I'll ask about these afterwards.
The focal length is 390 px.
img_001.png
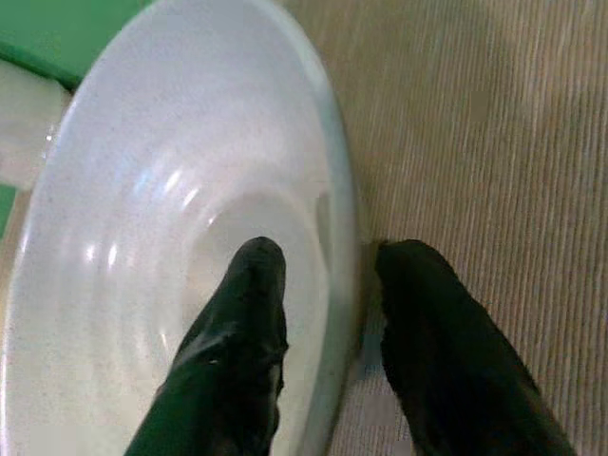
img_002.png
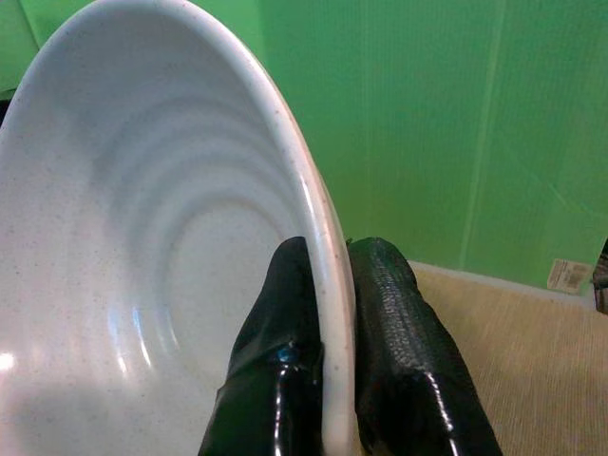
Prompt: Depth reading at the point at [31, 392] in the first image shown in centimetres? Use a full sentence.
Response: The point at [31, 392] in the first image shown appears at a camera distance of 15.4 cm.

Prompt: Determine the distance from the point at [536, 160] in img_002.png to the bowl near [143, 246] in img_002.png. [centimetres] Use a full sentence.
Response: The vector from the point at [536, 160] in img_002.png to the bowl near [143, 246] in img_002.png has a length of 27.2 cm.

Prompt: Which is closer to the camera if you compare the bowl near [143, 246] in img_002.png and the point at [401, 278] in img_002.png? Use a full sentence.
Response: Of the bowl near [143, 246] in img_002.png and the point at [401, 278] in img_002.png, the shallower in depth is the point at [401, 278] in img_002.png.

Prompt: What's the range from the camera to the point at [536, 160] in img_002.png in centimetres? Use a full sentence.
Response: Relative to the camera, the point at [536, 160] in img_002.png sits at a depth of 28.0 cm.

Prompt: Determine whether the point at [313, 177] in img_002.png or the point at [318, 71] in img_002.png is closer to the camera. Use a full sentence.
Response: Comparing the point at [313, 177] in img_002.png with the point at [318, 71] in img_002.png, the nearer to the camera is the point at [313, 177] in img_002.png.

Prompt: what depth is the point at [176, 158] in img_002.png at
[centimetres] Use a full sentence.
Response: The point at [176, 158] in img_002.png is at a depth of 13.3 cm.

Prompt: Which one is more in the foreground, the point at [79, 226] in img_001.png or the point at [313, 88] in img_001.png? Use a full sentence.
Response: Of the point at [79, 226] in img_001.png and the point at [313, 88] in img_001.png, nearest the camera position is the point at [313, 88] in img_001.png.

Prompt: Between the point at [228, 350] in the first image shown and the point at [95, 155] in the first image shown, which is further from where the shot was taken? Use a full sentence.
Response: Of the point at [95, 155] in the first image shown and the point at [228, 350] in the first image shown, the one sitting further away is the point at [95, 155] in the first image shown.

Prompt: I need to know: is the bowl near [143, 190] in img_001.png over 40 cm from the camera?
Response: No

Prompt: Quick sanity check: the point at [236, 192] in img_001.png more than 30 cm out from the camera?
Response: No

